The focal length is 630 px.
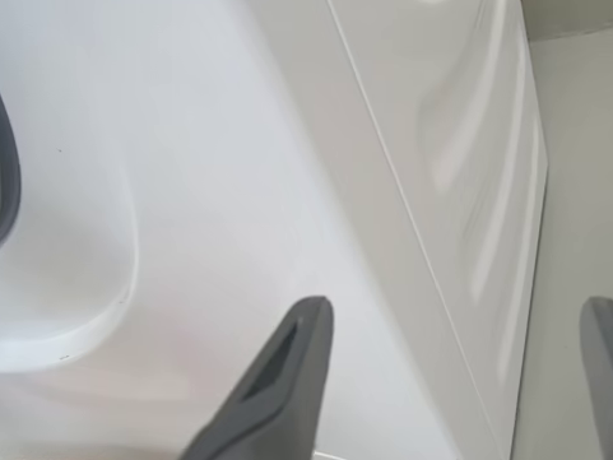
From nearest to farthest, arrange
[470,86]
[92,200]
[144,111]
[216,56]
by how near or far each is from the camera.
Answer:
[216,56]
[144,111]
[92,200]
[470,86]

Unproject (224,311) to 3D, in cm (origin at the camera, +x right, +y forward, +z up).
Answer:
(-3.7, 30.9, -3.9)

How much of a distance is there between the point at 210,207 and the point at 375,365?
0.364 ft

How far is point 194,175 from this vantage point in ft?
0.804

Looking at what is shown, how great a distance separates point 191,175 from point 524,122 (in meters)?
0.375

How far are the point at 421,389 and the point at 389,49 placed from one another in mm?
164

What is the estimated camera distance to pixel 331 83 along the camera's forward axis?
0.230 metres

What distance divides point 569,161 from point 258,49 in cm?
56.0

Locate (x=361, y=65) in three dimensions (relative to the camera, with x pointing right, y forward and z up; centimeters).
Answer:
(2.2, 24.9, 6.5)

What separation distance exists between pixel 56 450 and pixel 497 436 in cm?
34.3

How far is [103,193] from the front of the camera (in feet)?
0.961

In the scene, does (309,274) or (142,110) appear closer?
(142,110)

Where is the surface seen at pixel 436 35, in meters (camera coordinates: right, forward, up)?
(0.069, 0.327, 0.105)

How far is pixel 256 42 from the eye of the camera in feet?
0.641

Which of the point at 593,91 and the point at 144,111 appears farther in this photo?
the point at 593,91

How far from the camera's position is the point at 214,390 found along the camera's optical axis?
375mm

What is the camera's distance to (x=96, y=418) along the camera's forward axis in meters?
0.460

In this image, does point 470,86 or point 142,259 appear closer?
point 142,259

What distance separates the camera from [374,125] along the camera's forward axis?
257 millimetres

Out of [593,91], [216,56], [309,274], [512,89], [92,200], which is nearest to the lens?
[216,56]

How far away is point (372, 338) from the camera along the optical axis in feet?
0.934

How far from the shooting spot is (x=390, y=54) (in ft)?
0.900

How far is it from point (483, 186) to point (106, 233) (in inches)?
8.92
